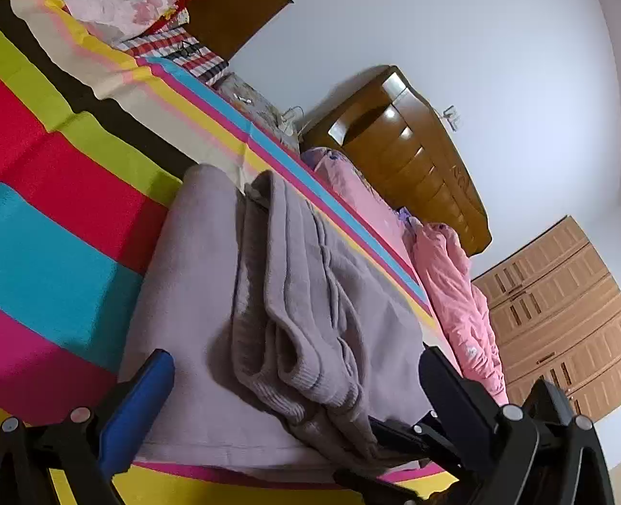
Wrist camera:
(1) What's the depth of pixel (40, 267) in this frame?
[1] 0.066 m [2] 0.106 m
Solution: [2] 0.106 m
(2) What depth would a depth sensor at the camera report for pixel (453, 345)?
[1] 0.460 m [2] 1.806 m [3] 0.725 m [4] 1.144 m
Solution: [4] 1.144 m
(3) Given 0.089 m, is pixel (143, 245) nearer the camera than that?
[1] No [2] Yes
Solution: [1] No
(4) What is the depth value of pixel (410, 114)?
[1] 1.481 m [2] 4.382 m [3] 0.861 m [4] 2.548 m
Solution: [1] 1.481 m
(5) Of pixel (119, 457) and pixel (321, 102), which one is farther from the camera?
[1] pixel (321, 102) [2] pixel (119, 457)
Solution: [1] pixel (321, 102)
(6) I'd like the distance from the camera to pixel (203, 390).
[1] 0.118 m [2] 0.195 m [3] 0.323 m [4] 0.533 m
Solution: [1] 0.118 m
